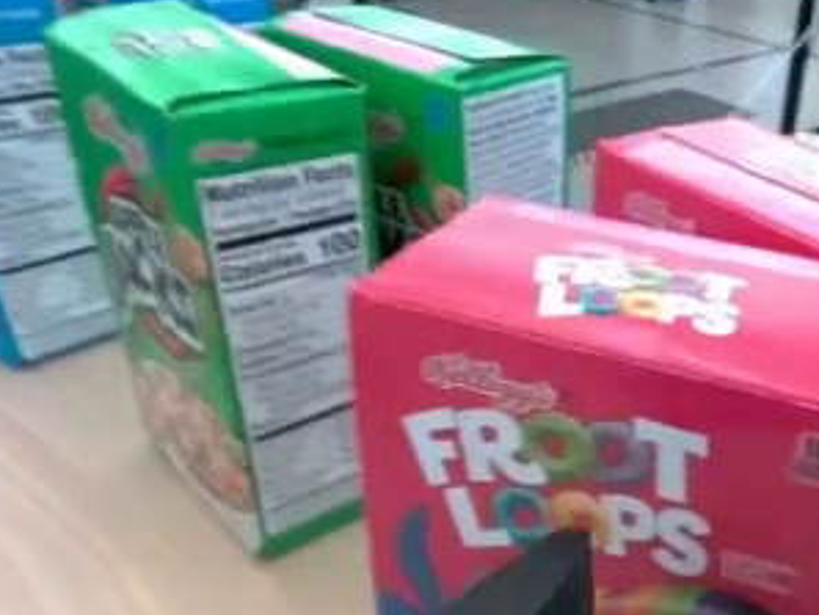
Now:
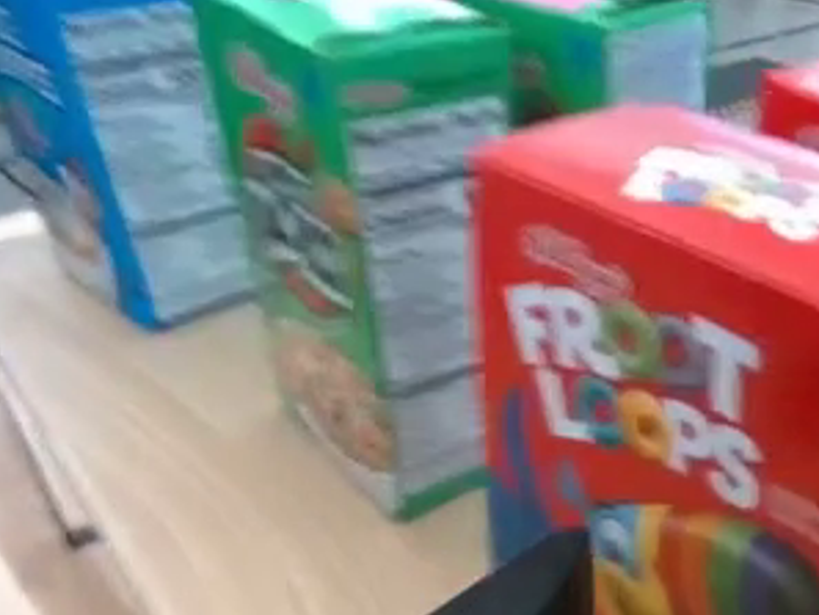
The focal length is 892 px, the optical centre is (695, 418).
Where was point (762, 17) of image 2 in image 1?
[684, 49]
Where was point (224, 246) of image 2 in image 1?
[90, 285]
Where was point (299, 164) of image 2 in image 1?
[154, 214]
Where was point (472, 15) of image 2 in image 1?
[326, 74]
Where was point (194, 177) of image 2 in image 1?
[60, 215]
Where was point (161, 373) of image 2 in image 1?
[23, 412]
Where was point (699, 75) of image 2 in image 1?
[557, 132]
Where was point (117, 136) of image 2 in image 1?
out of view
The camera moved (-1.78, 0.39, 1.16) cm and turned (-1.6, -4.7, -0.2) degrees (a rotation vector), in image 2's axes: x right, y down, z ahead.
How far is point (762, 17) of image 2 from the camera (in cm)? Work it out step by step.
Same point in image 1: (684, 49)
Lens distortion: small
Corrected for the turn = (684, 49) rotated by (1.6, 4.7, 0.2) degrees = (759, 19)
Disparity in x = 759 - 762 = -3 px, too small to triangulate
Depth by eye ≈ 455.6 cm
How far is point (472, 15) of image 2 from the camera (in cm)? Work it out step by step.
Same point in image 1: (326, 74)
Lens distortion: small
Corrected for the turn = (326, 74) rotated by (1.6, 4.7, 0.2) degrees = (407, 55)
Disparity in x = 407 - 472 = -65 px
Pixels from centre = 407 - 695 = -288 px
Depth = (focal length × move right - pixels from centre × move ahead) / disparity = (892 × (-1.78) - (-288) × 1.16) / (-65) = (-1587.76 - (-334.08)) / (-65) = -1253.68 / (-65) = 19.3 cm
